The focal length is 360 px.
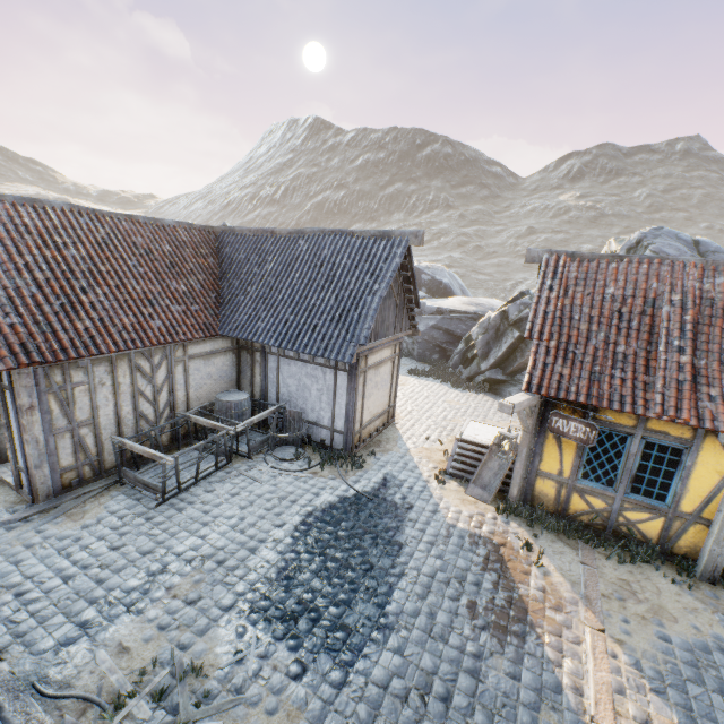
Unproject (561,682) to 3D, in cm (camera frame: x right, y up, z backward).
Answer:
(268, -430, -485)

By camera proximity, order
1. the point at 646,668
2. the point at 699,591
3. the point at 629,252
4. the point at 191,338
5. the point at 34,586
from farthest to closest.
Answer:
the point at 629,252 → the point at 191,338 → the point at 699,591 → the point at 34,586 → the point at 646,668

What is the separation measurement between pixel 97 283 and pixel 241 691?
8.52 meters

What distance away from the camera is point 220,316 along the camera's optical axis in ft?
34.7

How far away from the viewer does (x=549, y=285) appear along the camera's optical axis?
27.5 ft

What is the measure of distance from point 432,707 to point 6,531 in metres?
7.76

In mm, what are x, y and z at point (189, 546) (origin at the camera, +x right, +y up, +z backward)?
(-3137, -3363, -6582)

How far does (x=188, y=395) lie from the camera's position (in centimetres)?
983

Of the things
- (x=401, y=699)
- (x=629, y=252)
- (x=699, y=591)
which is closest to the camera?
(x=401, y=699)

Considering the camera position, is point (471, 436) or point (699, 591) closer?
point (699, 591)

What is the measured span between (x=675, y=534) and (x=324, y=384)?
323 inches

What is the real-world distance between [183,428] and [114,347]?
300 cm

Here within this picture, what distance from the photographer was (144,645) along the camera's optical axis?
490 cm

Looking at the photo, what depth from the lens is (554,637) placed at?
546cm

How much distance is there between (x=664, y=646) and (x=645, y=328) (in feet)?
17.9

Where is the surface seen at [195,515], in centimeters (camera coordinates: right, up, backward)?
(-340, -312, -738)

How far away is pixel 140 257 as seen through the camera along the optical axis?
984cm

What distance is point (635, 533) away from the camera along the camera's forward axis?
7.39 meters

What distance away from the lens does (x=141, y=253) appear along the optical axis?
988 centimetres

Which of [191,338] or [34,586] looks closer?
[34,586]

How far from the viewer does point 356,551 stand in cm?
679

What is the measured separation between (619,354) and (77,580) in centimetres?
1047

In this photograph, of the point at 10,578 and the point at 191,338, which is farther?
the point at 191,338
